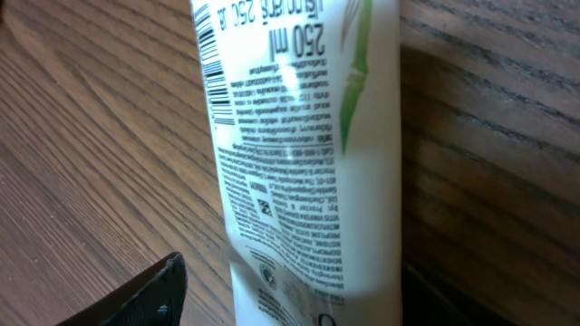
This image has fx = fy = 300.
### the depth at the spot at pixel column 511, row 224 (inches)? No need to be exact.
3 inches

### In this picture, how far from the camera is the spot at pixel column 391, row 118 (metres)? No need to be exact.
0.06 metres

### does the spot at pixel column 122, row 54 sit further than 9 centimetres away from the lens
yes

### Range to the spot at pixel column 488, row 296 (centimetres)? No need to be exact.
9 centimetres

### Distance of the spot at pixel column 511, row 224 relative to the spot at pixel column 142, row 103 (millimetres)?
140 millimetres

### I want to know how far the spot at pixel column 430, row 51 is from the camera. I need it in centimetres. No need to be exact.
8 centimetres

